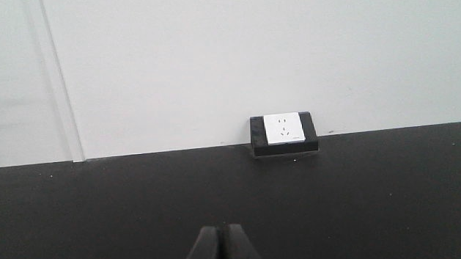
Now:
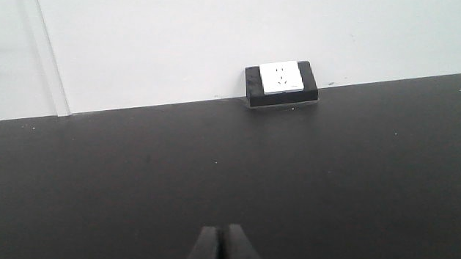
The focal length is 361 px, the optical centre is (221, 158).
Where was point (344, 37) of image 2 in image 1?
[343, 90]
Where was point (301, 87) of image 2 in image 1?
[303, 139]
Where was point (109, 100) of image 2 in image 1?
[121, 147]
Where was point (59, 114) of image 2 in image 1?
[75, 160]
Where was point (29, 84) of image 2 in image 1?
[47, 132]
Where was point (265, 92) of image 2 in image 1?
[269, 142]
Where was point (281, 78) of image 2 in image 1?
[283, 129]
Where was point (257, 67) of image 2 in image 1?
[261, 118]
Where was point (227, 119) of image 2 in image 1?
[233, 170]
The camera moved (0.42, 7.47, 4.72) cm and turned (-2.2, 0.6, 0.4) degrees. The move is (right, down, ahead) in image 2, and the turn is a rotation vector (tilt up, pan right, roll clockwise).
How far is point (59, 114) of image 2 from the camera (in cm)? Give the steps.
In image 1: (75, 160)
Lens distortion: small
Without the rotation = (75, 160) rotated by (2.2, -0.6, -0.4) degrees = (70, 147)
Shift in y = 147 - 114 = 33 px
Pixels from centre = 147 - 158 = -11 px
Depth = (focal length * move down - pixels from centre * move ahead) / shift = (361 * 7.47 - (-11) * 4.72) / 33 = (2696.67 - (-51.92)) / 33 = 2748.59 / 33 = 83.3 cm
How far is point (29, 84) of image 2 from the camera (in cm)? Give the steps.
In image 1: (47, 132)
Lens distortion: small
Without the rotation = (47, 132) rotated by (2.2, -0.6, -0.4) degrees = (41, 119)
Shift in y = 119 - 84 = 35 px
Pixels from centre = 119 - 158 = -39 px
Depth = (focal length * move down - pixels from centre * move ahead) / shift = (361 * 7.47 - (-39) * 4.72) / 35 = (2696.67 - (-184.08)) / 35 = 2880.75 / 35 = 82.3 cm
